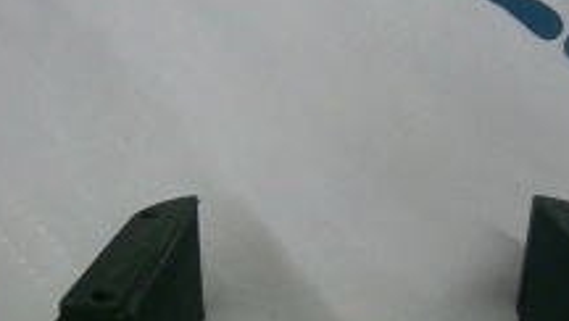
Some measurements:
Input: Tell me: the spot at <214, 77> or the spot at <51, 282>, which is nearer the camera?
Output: spot at <51, 282>
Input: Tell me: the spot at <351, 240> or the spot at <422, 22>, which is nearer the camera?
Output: spot at <351, 240>
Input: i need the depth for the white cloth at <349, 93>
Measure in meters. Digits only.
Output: 0.134
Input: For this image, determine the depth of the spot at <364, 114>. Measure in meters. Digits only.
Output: 0.132
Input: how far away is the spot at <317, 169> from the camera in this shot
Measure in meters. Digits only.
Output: 0.126
